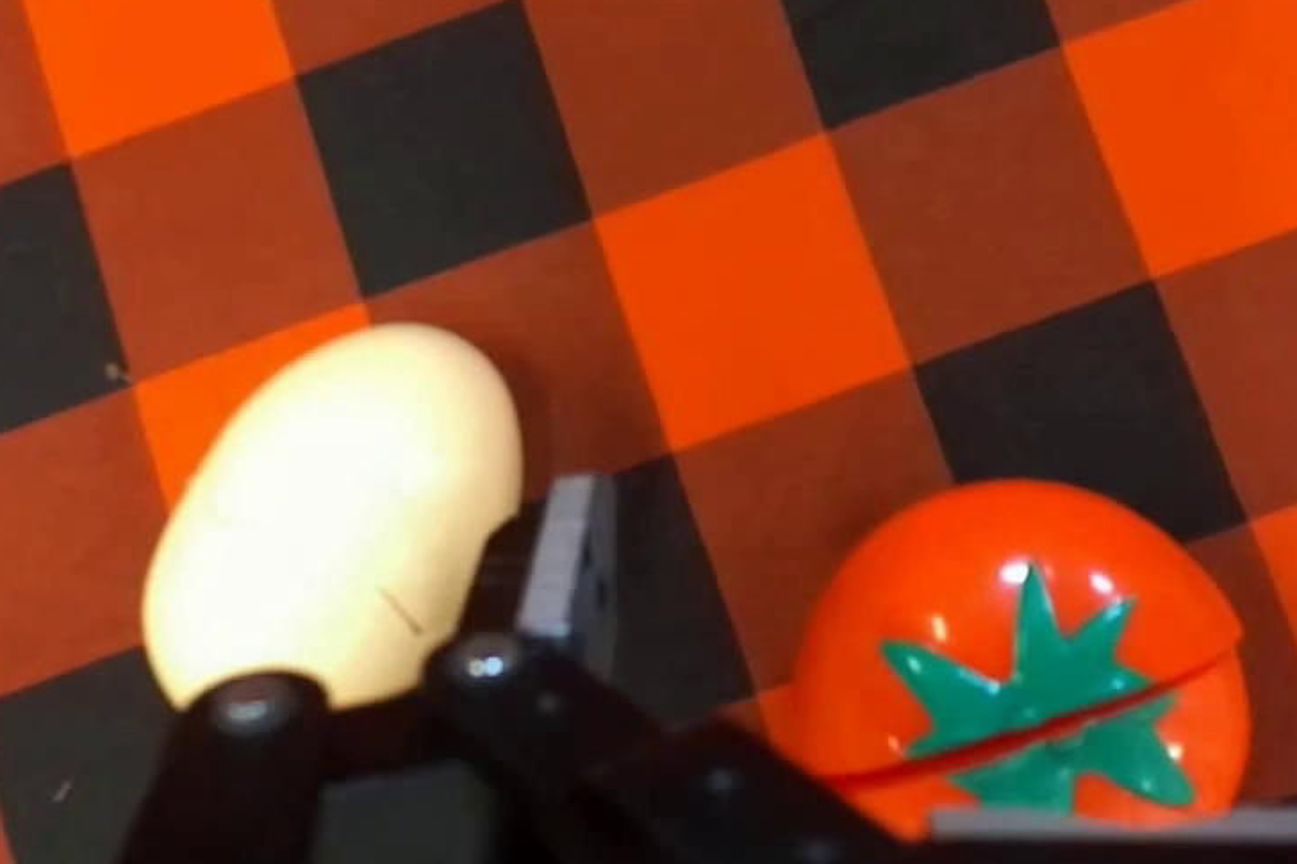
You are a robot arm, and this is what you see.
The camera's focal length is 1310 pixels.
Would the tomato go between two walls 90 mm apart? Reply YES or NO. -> YES
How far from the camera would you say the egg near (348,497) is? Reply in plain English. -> The depth is 182 mm.
